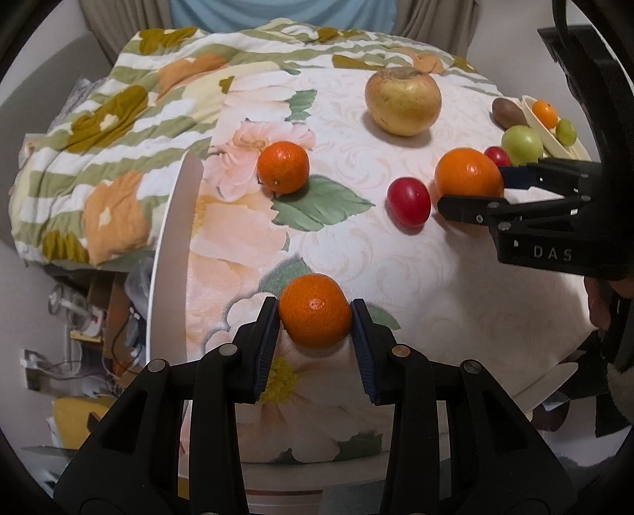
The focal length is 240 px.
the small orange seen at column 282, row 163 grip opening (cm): 3.4
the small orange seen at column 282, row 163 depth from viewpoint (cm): 14.8
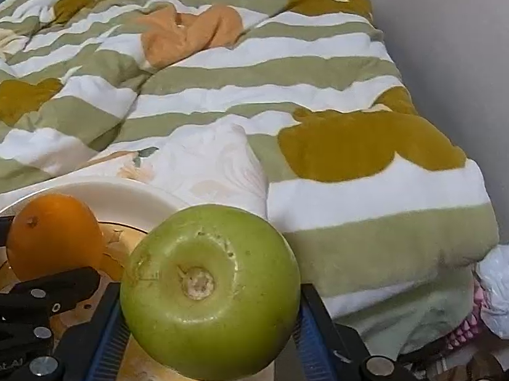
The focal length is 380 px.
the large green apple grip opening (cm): 4.8
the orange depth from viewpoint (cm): 19.0
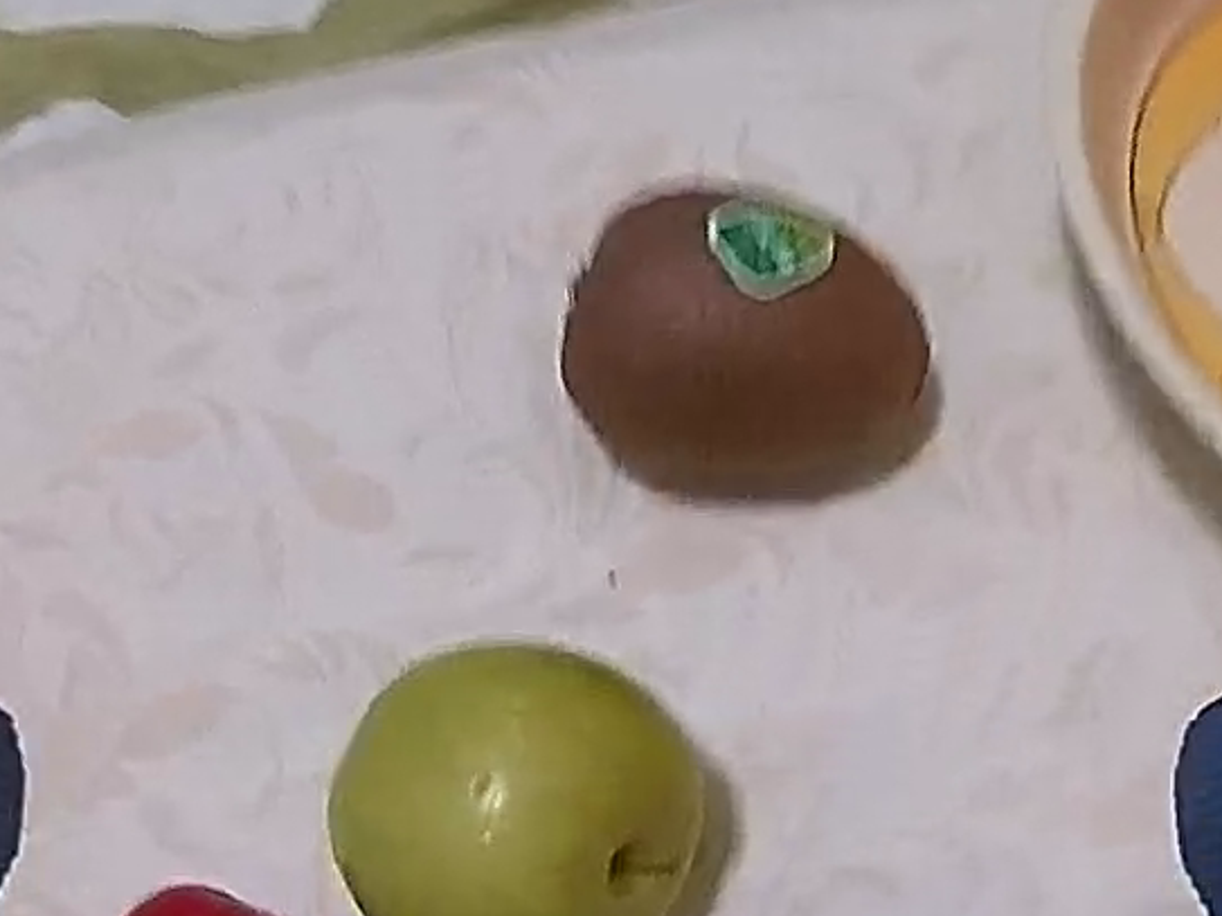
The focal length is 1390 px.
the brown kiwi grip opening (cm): 6.3
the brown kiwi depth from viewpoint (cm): 22.7
